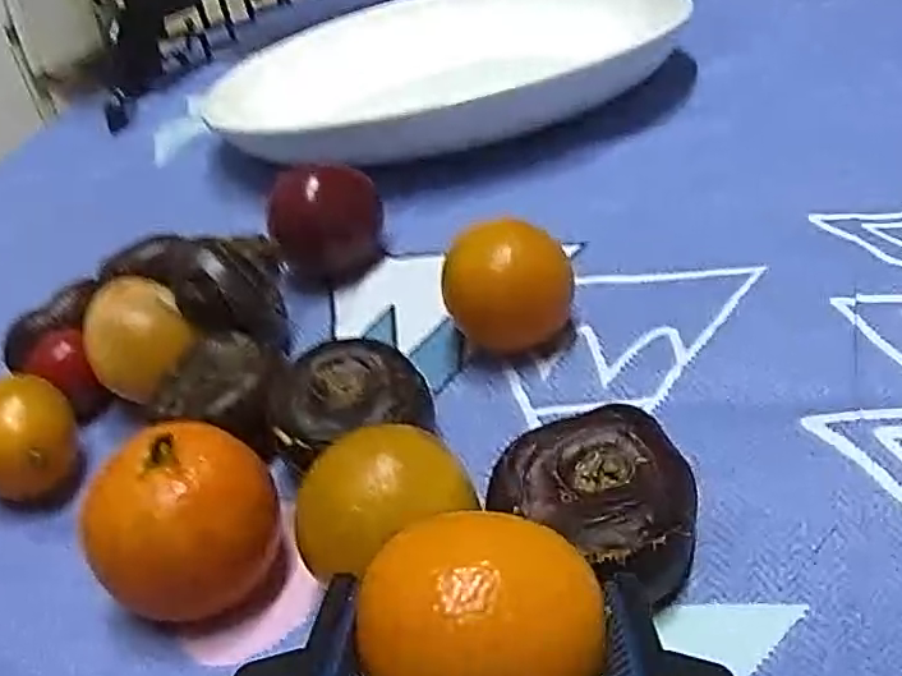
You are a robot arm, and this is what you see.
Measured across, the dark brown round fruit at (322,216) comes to 39 millimetres.
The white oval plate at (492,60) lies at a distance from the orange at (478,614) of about 394 millimetres.
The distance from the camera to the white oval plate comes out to 426 millimetres.
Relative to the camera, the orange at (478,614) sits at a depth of 102 millimetres.
